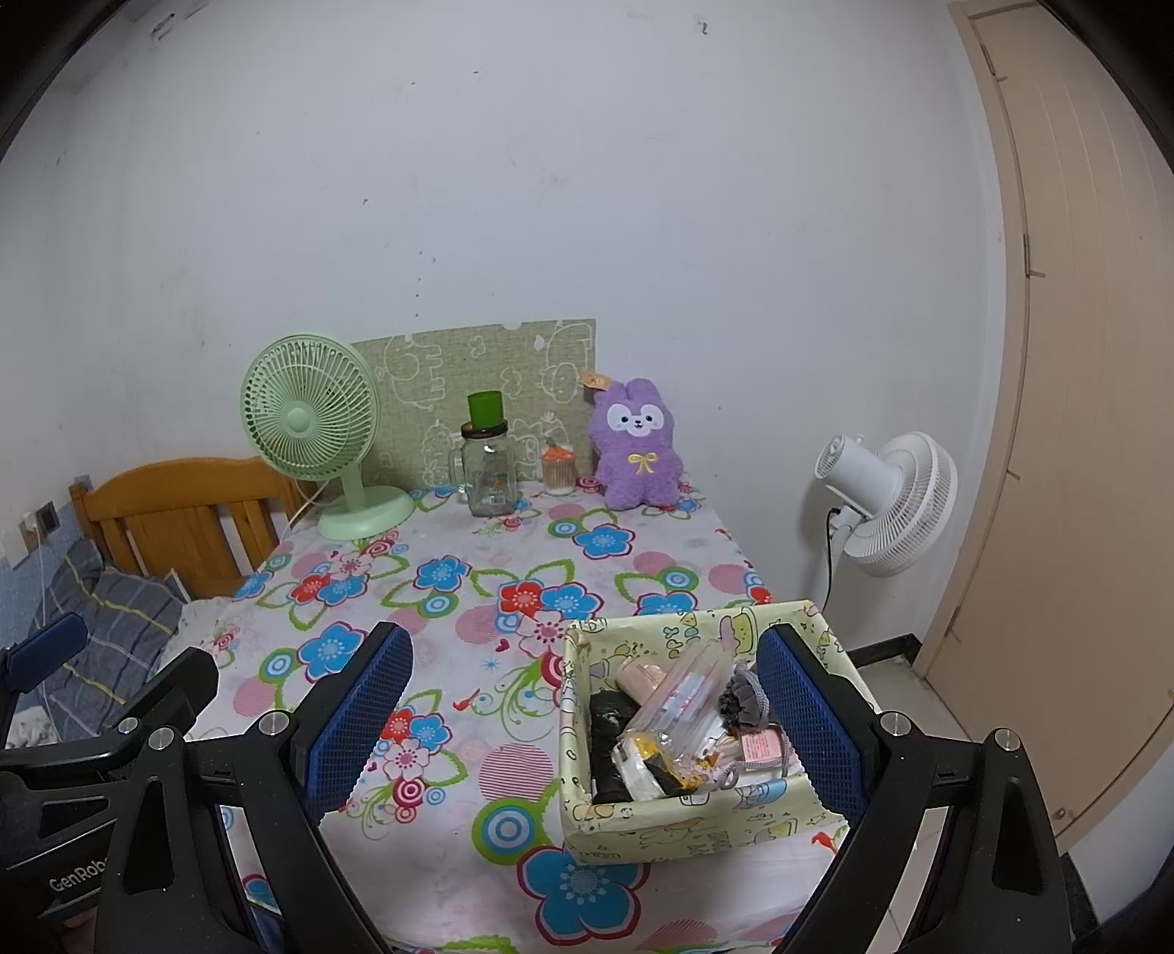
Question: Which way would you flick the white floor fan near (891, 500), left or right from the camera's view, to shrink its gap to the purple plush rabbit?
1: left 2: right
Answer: 1

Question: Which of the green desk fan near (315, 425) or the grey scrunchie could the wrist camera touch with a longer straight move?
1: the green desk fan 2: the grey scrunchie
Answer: 1

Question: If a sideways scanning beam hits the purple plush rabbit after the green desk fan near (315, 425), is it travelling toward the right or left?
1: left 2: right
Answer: 2

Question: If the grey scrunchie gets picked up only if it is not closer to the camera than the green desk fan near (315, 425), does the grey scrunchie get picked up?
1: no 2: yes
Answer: 1

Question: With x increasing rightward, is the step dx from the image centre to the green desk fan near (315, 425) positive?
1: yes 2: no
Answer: 2

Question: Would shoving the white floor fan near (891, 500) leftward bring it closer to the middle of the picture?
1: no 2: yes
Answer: 2

